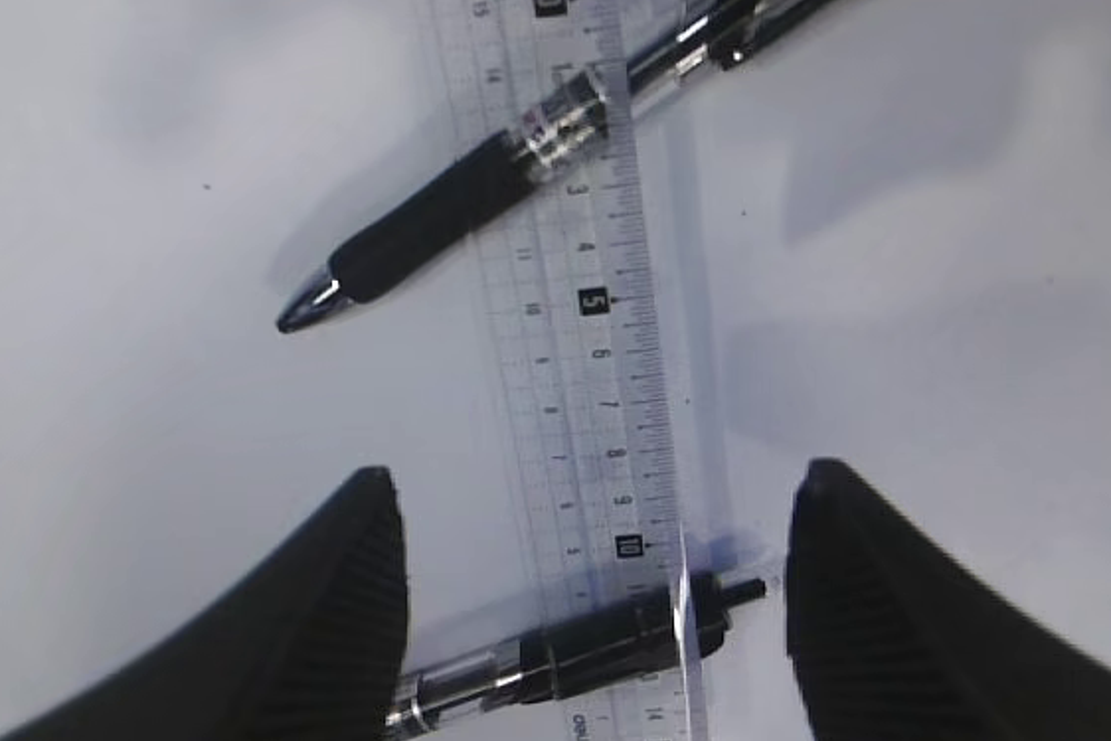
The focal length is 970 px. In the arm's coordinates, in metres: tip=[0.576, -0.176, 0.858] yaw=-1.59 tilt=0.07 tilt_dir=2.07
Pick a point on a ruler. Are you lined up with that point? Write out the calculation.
Ruler: at (566, 265)
Spot straight below the gripper: (602, 305)
Error right in the image ≈ -0.006 m
Error up in the image ≈ 0.007 m
Image right, in the arm's axes = (cos(yaw), sin(yaw)) = (cos(-1.59), sin(-1.59)) = (-0.019, -1.000)
Image up, in the arm's axes = (-sin(yaw), cos(yaw)) = (1.000, -0.019)
Move = error right × image right + error up × image up = -0.006 × (-0.019, -1.000) + 0.007 × (1.000, -0.019) = (0.007, 0.006) m
Goal = tip + move = (0.576, -0.176) + (0.007, 0.006) = (0.583, -0.170) m
Distance to move = √(0.007² + 0.006²) = 0.009 m
Lined up (within 0.02 m)? 0.009 < 0.02, so yes
